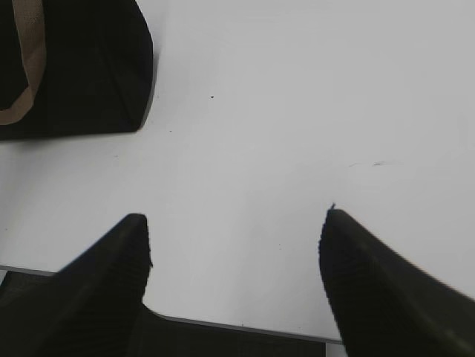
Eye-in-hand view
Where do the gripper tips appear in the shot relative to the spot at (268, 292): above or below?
above
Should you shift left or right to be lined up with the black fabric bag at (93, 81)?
left
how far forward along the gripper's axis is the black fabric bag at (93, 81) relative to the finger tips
26.9 cm
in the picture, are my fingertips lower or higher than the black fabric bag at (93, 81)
lower
